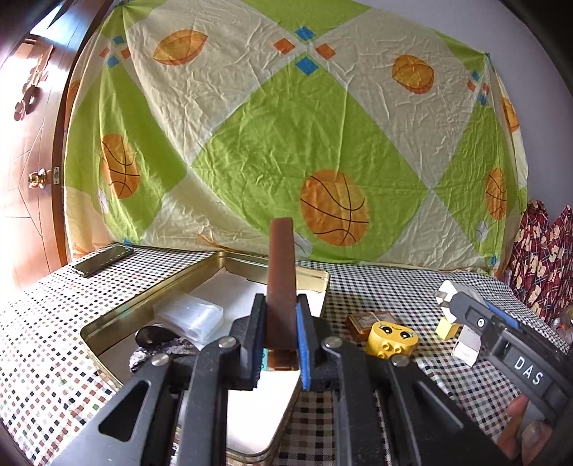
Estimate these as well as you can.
### Give the pixel coordinates of a gold tin tray. Write "missing" for anything that's not in the picture.
(143,308)

### What's the distance to the surface at (263,205) from the camera position in meters? Roughly is fine. Digits only.
0.44

### How far away does the surface at (157,198) sit from the point where this was shot in meters? Roughly is fine. Digits only.
0.44

### Point to the phone, then give the depth in meters. Write "missing" for anything that's not in the picture.
(102,260), 0.36 metres

